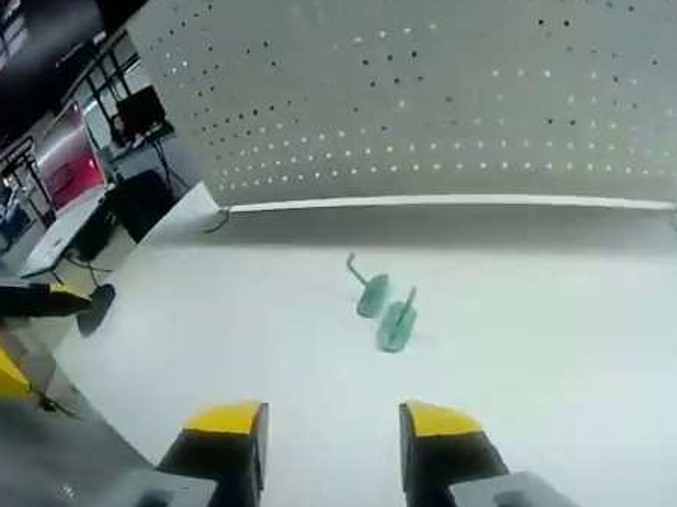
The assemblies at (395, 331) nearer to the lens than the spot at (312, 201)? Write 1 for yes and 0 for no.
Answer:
1
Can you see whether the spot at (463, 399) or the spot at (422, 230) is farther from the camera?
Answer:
It's the spot at (422, 230).
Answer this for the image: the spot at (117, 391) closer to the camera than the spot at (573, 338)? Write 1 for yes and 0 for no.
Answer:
0
